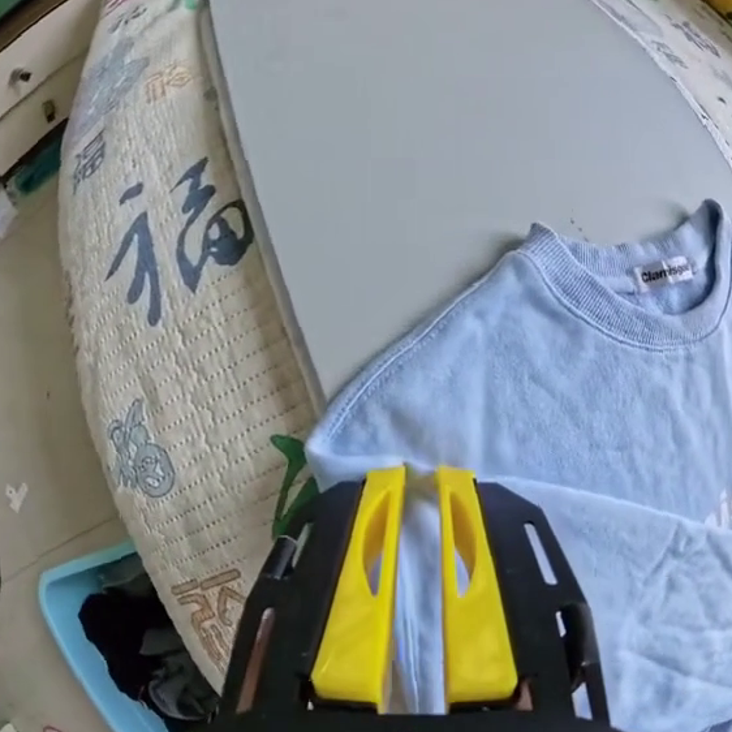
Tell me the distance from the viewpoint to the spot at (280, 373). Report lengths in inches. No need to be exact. 8
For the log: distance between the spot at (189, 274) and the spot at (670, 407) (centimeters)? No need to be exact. 32
